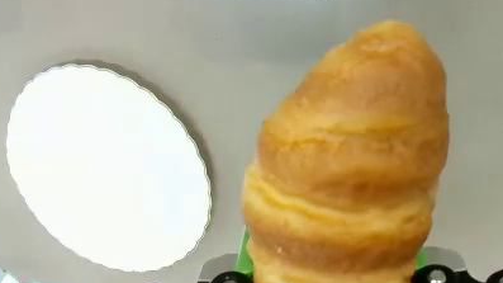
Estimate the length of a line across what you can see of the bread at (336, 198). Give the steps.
Actual size ≈ 4.5 cm
Opposite edges: (246, 178), (431, 220)
Size in pixels = √((431 − 246)² + (220 − 178)²) = 190 px
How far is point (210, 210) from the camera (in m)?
0.411
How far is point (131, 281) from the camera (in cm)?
45.9
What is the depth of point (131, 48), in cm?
36.3
